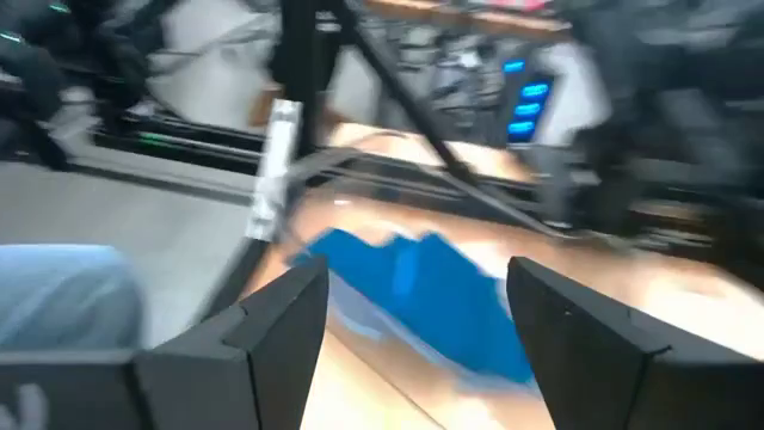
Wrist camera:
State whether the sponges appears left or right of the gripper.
right
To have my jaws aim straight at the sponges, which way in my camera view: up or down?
down
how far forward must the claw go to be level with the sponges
0.200 m
